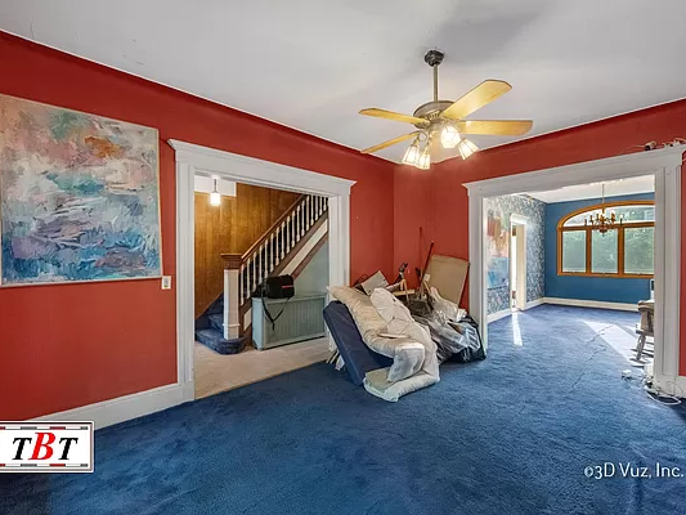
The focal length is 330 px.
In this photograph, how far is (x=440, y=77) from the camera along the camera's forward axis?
98.7 inches

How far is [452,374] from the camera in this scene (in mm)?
3492

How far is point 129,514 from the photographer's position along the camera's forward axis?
1.59m

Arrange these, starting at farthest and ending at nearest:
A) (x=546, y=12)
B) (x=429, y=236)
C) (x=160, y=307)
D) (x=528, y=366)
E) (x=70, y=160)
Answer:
(x=429, y=236)
(x=528, y=366)
(x=160, y=307)
(x=70, y=160)
(x=546, y=12)

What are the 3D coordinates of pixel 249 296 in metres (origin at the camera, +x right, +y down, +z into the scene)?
(-1.36, 0.57, 4.71)

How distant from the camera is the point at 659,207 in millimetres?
3090

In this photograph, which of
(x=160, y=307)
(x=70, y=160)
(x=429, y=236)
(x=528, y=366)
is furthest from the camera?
(x=429, y=236)

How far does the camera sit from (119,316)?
2.47 m

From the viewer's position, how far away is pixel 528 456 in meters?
2.08

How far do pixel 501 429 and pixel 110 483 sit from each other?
2520mm

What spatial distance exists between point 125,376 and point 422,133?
9.48 feet

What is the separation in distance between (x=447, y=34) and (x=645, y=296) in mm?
7964

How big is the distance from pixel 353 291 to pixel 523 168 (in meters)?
2.48

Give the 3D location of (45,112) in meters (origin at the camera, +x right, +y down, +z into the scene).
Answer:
(-1.97, -0.96, 2.14)

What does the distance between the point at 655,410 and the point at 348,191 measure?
3.59m

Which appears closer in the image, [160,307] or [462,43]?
[462,43]

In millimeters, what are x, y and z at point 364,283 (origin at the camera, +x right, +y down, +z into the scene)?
(266, 327, 4052)

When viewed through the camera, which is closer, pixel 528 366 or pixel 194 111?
pixel 194 111

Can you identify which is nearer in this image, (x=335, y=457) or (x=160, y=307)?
(x=335, y=457)

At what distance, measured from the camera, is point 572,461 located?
2.04 metres

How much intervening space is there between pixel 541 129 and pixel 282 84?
276cm

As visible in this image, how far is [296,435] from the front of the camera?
230cm

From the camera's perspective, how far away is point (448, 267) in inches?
178
